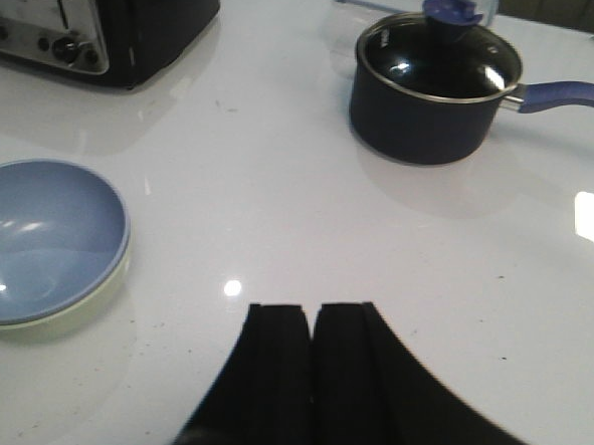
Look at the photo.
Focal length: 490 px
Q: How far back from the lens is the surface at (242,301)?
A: 0.406 m
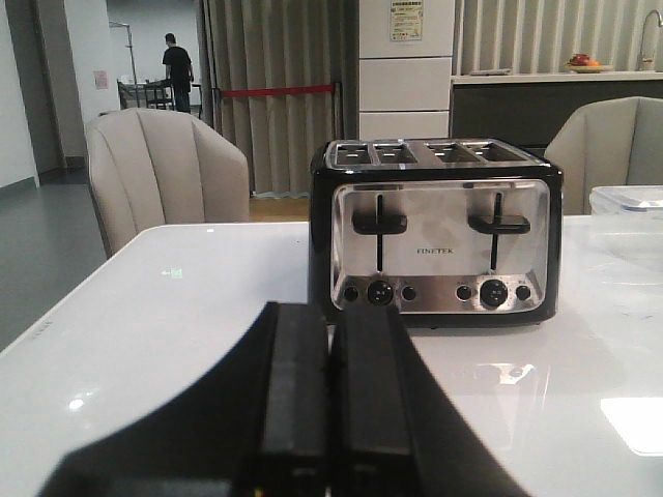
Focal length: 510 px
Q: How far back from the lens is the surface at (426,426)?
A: 0.077 m
